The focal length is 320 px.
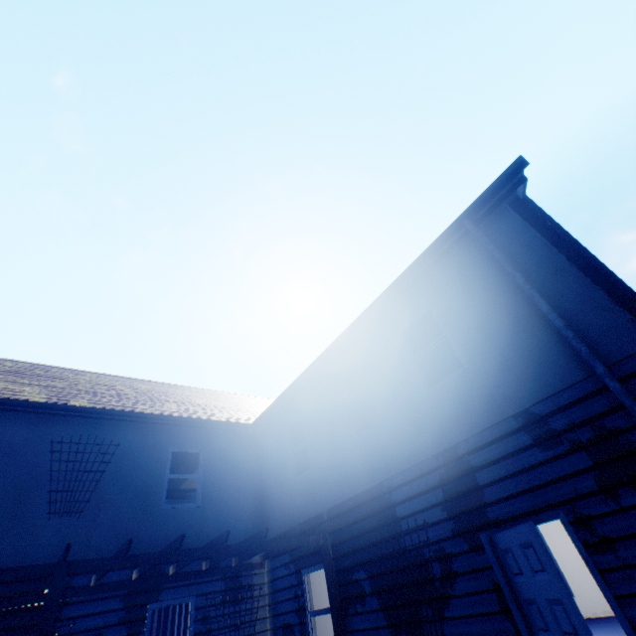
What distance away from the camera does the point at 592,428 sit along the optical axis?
398 centimetres

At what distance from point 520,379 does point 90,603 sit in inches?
374

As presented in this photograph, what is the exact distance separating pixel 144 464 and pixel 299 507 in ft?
14.6

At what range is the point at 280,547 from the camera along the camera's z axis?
648 cm

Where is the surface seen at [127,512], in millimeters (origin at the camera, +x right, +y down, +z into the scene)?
(-4759, 4859, 7953)

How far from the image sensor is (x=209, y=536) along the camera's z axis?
860cm

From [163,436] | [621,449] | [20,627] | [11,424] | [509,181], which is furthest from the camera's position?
[163,436]

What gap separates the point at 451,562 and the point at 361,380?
374cm

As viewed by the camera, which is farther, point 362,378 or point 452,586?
point 362,378

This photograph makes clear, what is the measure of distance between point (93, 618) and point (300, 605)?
14.2ft

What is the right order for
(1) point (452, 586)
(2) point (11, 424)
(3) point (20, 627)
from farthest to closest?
(2) point (11, 424) > (3) point (20, 627) > (1) point (452, 586)

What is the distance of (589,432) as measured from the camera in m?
4.00

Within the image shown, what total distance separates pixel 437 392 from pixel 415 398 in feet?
1.68

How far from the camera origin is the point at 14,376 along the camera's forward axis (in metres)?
10.3

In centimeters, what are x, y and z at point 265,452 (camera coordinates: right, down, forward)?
(-173, 446, 1053)

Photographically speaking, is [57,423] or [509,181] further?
[57,423]

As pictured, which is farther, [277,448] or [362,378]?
[277,448]

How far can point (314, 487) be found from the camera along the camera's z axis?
805 cm

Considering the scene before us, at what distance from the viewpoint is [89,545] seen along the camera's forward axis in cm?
721

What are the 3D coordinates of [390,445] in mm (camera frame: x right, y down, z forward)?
(1466, 2598, 6469)

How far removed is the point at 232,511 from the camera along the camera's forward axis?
9.30 metres

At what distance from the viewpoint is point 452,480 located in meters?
5.24

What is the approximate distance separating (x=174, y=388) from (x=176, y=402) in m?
3.73
